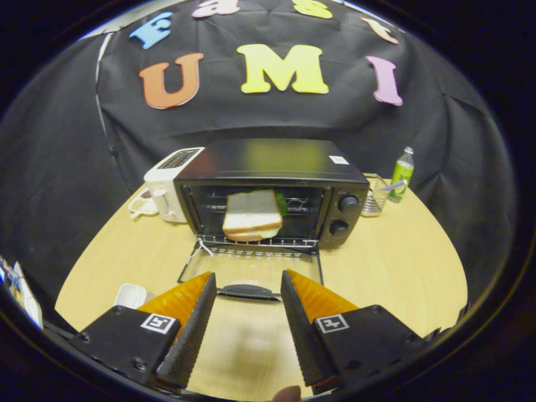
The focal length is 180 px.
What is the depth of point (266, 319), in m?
0.238
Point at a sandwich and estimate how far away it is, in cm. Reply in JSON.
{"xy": [252, 215], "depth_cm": 31.7}
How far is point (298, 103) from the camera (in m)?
0.575
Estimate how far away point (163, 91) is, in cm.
54.8
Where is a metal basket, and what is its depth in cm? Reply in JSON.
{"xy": [376, 195], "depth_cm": 40.9}
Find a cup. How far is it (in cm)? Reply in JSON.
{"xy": [142, 204], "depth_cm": 51.2}
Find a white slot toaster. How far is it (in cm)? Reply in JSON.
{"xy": [165, 187], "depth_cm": 37.0}
